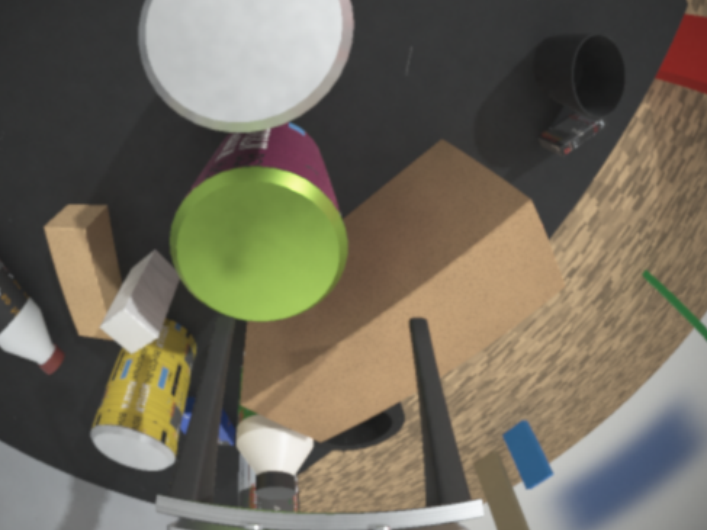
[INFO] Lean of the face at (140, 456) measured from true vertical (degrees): 90 deg
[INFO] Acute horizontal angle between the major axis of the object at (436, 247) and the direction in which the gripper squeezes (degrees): 41 deg
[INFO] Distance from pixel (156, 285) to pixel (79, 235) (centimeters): 6.6 centimetres
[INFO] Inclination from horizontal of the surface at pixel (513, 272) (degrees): 0 deg
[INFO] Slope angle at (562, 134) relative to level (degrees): 90 deg
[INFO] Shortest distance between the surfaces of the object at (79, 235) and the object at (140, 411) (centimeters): 1.0 centimetres
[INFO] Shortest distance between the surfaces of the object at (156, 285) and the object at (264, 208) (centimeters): 7.2 centimetres
